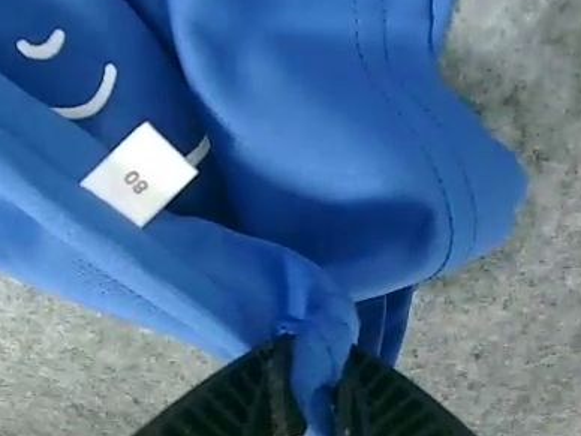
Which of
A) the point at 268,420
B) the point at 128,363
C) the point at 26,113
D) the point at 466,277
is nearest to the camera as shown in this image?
the point at 268,420

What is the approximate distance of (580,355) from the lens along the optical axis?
19.7 cm

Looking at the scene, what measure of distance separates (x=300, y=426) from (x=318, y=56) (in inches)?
3.13

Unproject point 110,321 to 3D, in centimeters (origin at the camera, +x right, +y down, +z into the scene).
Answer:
(-5.7, 3.3, 22.1)

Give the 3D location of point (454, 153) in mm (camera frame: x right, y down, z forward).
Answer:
(37, -15, 151)

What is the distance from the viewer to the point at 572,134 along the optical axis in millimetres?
162

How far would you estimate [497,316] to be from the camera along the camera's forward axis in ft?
0.638

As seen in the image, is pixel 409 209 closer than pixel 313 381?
No

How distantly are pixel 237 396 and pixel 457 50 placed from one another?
0.095 meters

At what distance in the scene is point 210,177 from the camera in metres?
0.159

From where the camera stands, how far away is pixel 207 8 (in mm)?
145

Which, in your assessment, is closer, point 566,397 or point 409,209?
point 409,209

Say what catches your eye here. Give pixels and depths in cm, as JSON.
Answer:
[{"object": "blue shirt", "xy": [303, 81], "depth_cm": 14.9}]

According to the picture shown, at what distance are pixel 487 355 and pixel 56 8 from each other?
0.489ft

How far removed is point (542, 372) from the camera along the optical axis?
0.202 m

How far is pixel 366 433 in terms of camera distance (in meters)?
0.104

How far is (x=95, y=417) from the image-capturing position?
0.806 ft
